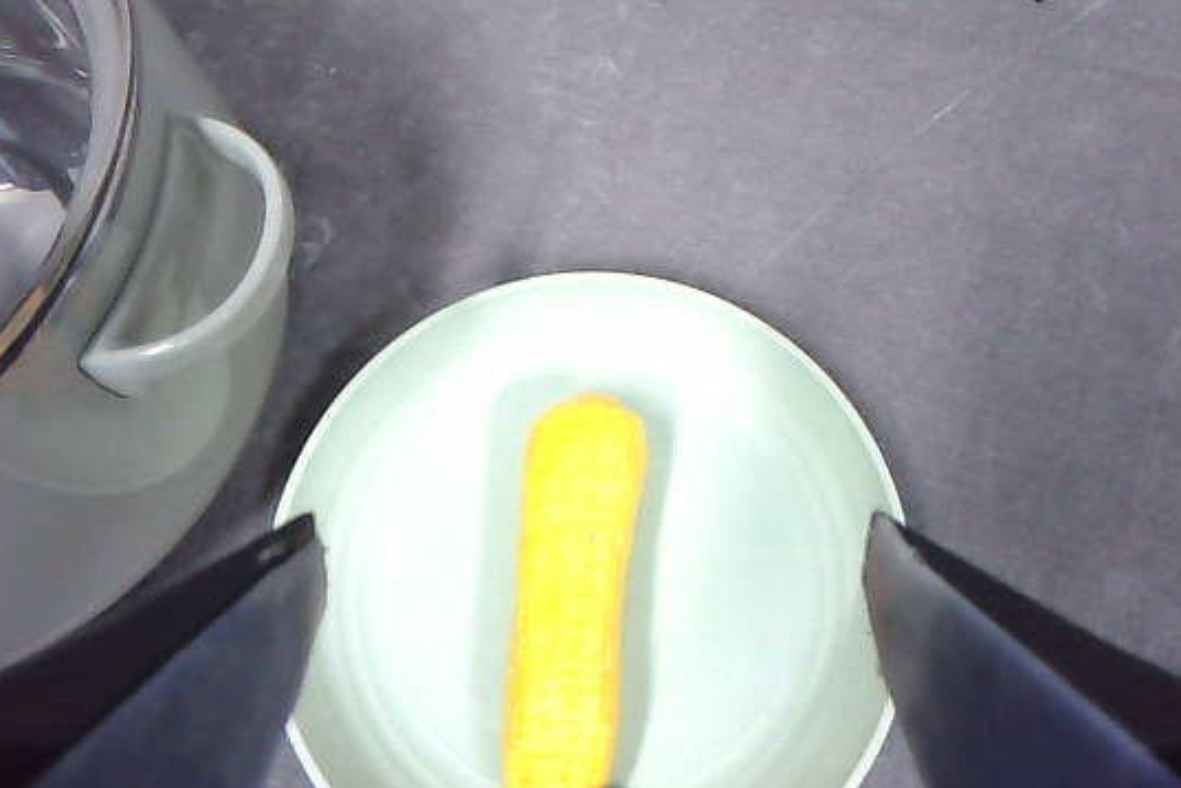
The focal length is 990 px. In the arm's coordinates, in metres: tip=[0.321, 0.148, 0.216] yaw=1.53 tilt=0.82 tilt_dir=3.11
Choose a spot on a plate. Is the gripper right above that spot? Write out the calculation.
Plate: pixel (777, 461)
Spot straight below the gripper: (593, 691)
Gap right in the picture ≈ 0.063 m
Gap up in the picture ≈ 0.078 m
Picture right, in the arm's axes = (cos(yaw), sin(yaw)) = (cos(1.53), sin(1.53)) = (0.041, 0.999)
Picture up, in the arm's axes = (-sin(yaw), cos(yaw)) = (-0.999, 0.041)
Move = gap right × picture right + gap up × picture up = 0.063 × (0.041, 0.999) + 0.078 × (-0.999, 0.041) = (-0.075, 0.066) m
Goal = tip + move = (0.321, 0.148) + (-0.075, 0.066) = (0.246, 0.214) m
Distance to move = √((-0.075)² + 0.066²) = 0.100 m
Lined up (within 0.02 m)? 0.100 ≥ 0.02, so no
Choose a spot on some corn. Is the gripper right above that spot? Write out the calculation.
Corn: pixel (575, 602)
Spot straight below the gripper: (593, 691)
Gap right in the picture ≈ -0.006 m
Gap up in the picture ≈ 0.024 m
Picture right, in the arm's axes = (cos(yaw), sin(yaw)) = (cos(1.53), sin(1.53)) = (0.041, 0.999)
Picture up, in the arm's axes = (-sin(yaw), cos(yaw)) = (-0.999, 0.041)
Move = gap right × picture right + gap up × picture up = -0.006 × (0.041, 0.999) + 0.024 × (-0.999, 0.041) = (-0.024, -0.005) m
Goal = tip + move = (0.321, 0.148) + (-0.024, -0.005) = (0.297, 0.143) m
Distance to move = √((-0.024)² + (-0.005)²) = 0.025 m
Lined up (within 0.02 m)? 0.025 ≥ 0.02, so no
